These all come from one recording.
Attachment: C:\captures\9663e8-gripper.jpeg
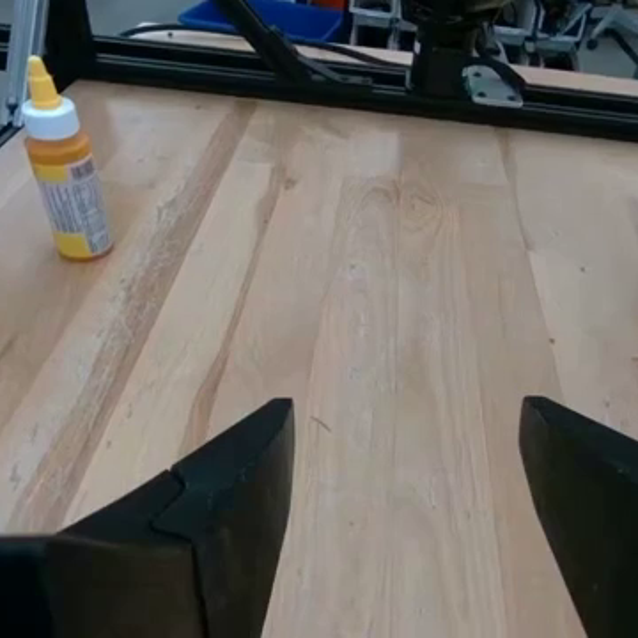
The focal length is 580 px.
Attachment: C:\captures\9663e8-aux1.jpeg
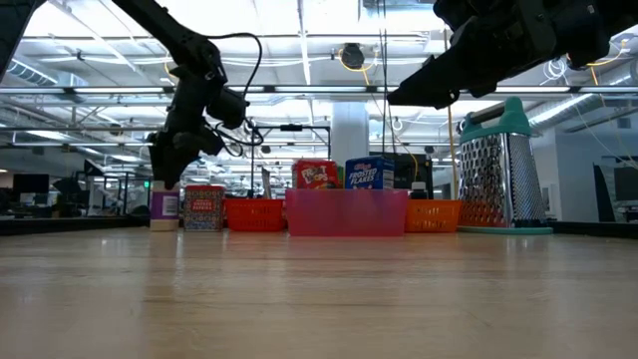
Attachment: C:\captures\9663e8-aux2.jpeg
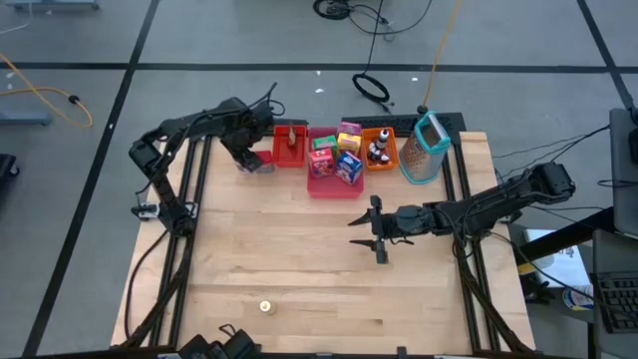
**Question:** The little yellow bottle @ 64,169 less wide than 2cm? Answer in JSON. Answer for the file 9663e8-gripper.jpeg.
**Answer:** {"value": false}

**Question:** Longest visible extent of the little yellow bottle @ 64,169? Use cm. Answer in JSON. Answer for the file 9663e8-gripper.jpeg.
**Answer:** {"value_cm": 11.7}

